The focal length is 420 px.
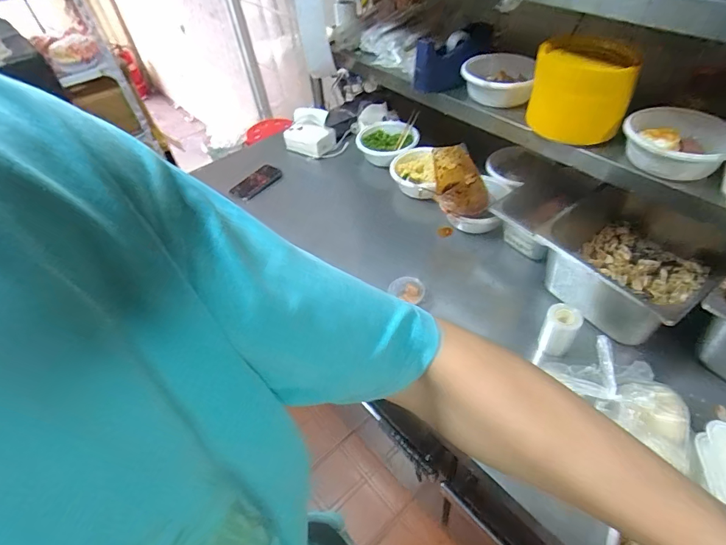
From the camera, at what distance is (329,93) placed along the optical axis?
149.2cm

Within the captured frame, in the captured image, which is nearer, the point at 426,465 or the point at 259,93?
the point at 426,465

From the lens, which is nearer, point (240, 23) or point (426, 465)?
point (426, 465)

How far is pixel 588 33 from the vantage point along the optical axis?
70.2 centimetres

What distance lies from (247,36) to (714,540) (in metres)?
2.777

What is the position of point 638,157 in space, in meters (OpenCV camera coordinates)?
(0.472, -0.196, 0.673)

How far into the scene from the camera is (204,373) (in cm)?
20.2

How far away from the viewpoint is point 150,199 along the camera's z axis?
0.199 meters

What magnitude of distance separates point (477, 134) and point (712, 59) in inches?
20.90

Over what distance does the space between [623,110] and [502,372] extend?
63.9 cm

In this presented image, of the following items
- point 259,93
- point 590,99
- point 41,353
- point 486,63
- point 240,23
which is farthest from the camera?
point 259,93

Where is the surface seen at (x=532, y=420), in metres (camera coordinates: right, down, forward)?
(0.103, 0.089, 0.243)

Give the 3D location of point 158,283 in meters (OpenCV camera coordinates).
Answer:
(-0.088, 0.005, 0.192)

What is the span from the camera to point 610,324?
71.8 centimetres

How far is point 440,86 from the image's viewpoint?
3.144 ft

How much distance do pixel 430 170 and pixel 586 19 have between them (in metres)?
0.468

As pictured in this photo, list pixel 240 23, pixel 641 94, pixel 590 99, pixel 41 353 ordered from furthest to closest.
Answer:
pixel 240 23
pixel 641 94
pixel 590 99
pixel 41 353

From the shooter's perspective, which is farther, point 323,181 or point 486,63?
point 323,181

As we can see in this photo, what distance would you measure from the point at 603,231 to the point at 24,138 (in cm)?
95.1

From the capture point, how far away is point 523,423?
24.4 cm

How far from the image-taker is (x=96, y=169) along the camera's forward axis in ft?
0.606

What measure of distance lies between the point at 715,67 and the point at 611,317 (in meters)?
0.433

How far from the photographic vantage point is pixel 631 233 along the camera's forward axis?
0.855 meters
